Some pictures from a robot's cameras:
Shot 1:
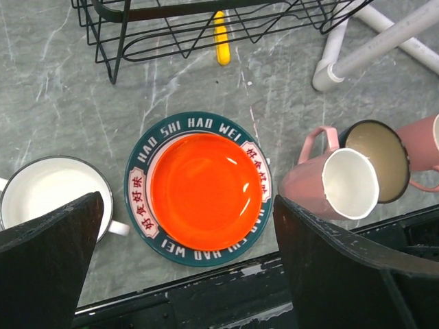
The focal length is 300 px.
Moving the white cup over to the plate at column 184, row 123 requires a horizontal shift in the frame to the right.
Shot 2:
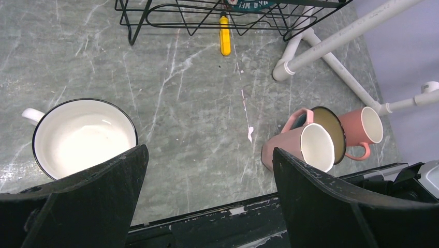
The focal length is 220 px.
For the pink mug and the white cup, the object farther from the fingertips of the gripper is the pink mug.
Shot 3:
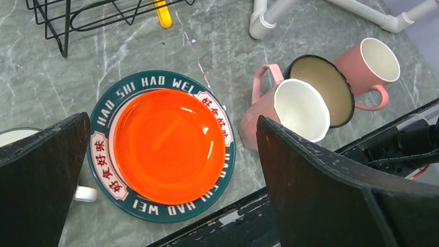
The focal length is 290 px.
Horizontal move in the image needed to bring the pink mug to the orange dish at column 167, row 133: left.
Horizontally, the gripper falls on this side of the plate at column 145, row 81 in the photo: right
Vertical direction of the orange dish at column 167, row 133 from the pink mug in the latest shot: down
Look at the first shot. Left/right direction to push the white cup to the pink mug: right.
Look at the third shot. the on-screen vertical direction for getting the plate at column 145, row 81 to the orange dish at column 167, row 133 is down
